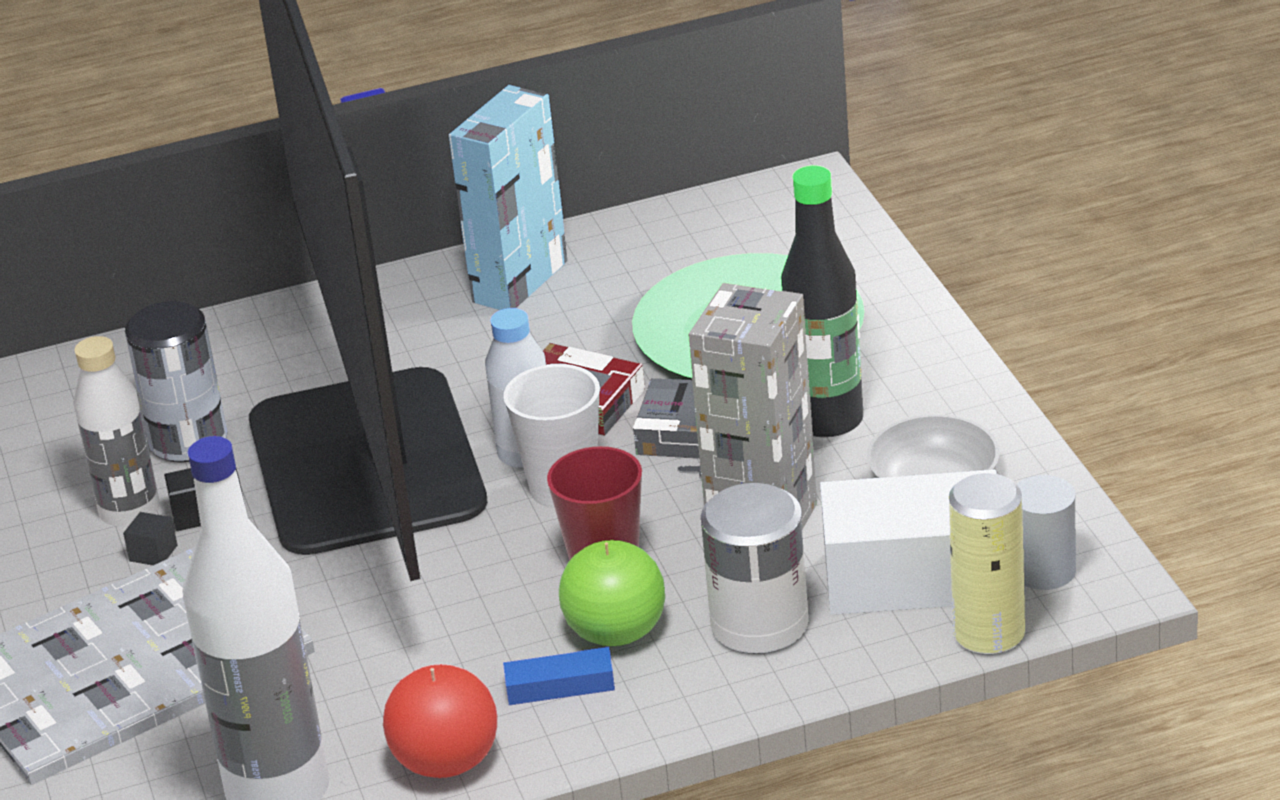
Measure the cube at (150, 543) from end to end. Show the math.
True size ≈ 4.2 cm
Edges: (144, 512), (155, 563)
Apparent size = √((155 - 144)² + (563 - 512)²) = 52 px
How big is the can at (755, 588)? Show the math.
True size ≈ 12.8 cm
Edges: (748, 483), (760, 653)
Apparent size = √((760 - 748)² + (653 - 483)²) = 170 px
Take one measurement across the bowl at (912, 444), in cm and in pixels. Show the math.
True size ≈ 10.1 cm
Edges: (868, 448), (995, 439)
Apparent size = √((995 - 868)² + (448 - 439)²) = 127 px
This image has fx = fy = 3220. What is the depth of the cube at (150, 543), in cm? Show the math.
Distance from the camera = focal length × true size / apparent size = 3220 × 4.2 / 52 = 260.1 cm
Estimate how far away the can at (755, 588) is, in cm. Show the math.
Distance from the camera = focal length × true size / apparent size = 3220 × 12.8 / 170 = 242.4 cm
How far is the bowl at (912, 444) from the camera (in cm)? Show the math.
Distance from the camera = focal length × true size / apparent size = 3220 × 10.1 / 127 = 256.1 cm
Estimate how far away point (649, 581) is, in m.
2.39
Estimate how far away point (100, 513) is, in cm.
260.7
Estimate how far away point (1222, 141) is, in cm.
412.4
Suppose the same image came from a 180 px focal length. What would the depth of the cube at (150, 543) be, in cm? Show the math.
Distance from the camera = focal length × true size / apparent size = 180 × 4.2 / 52 = 14.5 cm
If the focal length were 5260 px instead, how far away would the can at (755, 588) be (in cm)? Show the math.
Distance from the camera = focal length × true size / apparent size = 5260 × 12.8 / 170 = 396.0 cm
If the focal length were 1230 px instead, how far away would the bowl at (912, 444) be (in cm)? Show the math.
Distance from the camera = focal length × true size / apparent size = 1230 × 10.1 / 127 = 97.8 cm
